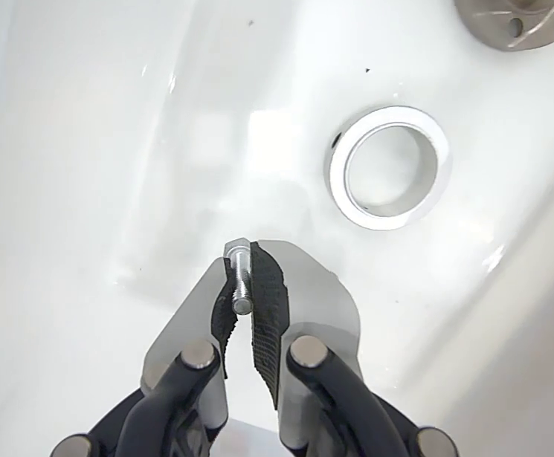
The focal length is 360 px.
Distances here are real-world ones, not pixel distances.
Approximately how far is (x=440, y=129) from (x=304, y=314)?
0.312 feet

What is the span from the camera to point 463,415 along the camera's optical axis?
0.201 meters

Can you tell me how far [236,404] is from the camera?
0.200m

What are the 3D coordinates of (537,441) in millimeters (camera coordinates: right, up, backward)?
(99, -81, -125)

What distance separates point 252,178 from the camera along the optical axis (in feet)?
0.520

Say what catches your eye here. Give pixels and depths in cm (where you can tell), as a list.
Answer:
- small bolt [241, 280]: 12.3 cm
- shallow white tray [112, 111]: 14.8 cm
- shiny ring [388, 167]

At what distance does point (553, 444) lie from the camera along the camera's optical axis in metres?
0.118

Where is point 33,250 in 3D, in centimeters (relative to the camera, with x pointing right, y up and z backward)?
(-11.6, -1.0, -16.5)

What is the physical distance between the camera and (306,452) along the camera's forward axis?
88 millimetres

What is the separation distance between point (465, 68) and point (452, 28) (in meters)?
0.016

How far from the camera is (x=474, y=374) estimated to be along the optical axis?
20.0cm

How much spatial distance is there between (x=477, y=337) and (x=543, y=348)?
1.24 inches

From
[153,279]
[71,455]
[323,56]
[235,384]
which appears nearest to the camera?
[71,455]

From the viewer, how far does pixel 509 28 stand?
134mm

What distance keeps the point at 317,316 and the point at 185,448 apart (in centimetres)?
4.5

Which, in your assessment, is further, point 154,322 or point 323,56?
point 154,322

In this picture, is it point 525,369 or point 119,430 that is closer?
point 119,430

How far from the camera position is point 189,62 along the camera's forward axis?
0.471 feet
